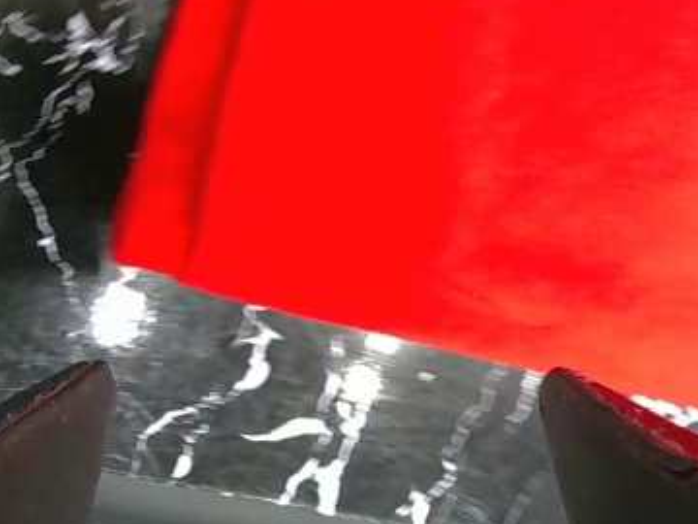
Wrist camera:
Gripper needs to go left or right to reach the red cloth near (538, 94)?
right
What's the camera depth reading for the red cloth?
18.0 cm
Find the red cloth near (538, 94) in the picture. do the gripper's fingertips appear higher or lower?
lower
